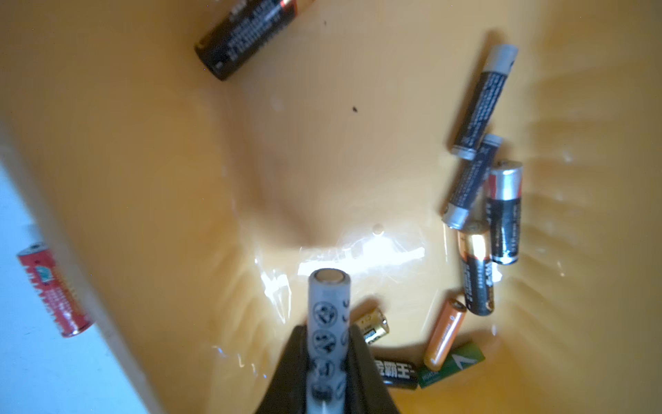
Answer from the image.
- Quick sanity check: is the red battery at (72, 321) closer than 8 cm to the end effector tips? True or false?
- false
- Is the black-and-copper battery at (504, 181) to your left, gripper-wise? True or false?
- false
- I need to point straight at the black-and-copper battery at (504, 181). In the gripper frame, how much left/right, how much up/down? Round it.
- It's 0.08 m to the right and 0.05 m up in the gripper's frame.
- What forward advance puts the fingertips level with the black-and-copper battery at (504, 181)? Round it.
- 0.03 m more.
